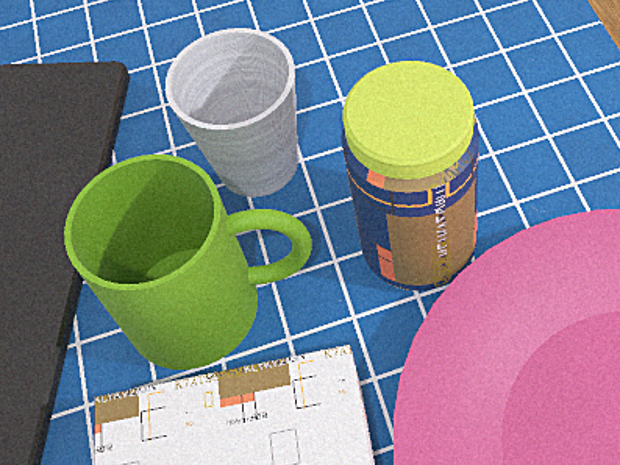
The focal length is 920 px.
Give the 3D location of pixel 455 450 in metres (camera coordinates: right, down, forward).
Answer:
(0.070, 0.104, 0.447)

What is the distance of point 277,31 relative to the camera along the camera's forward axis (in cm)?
61.3

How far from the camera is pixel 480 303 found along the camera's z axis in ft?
1.57

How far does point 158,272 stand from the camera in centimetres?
52.8

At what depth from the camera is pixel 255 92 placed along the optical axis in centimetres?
54.2

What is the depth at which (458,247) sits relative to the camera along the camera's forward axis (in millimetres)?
471

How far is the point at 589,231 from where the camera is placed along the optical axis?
48.6 cm

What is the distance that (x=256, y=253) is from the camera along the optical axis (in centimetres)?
53.0

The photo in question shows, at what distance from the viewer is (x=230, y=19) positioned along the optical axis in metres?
0.62

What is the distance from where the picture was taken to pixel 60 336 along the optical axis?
50.9cm
